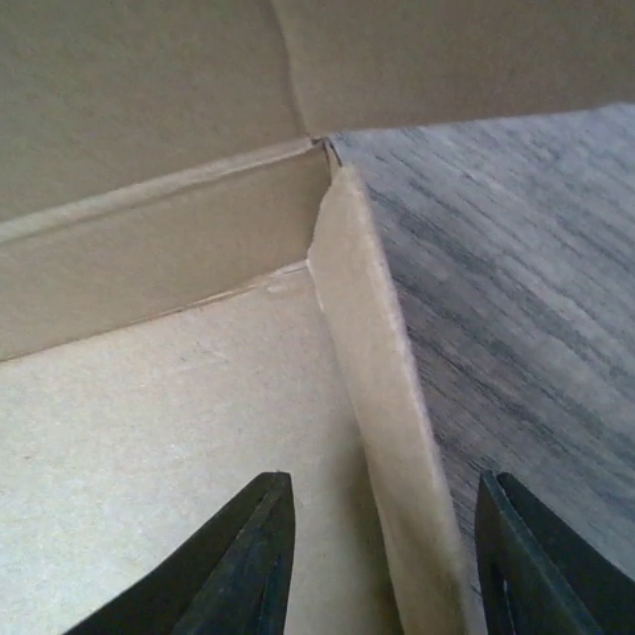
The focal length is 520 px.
| planar end effector move to the box at pixel (180,327) | 0.047 m left, then 0.019 m up |
| TCP approach offset of the box at pixel (180,327) | 0.035 m |
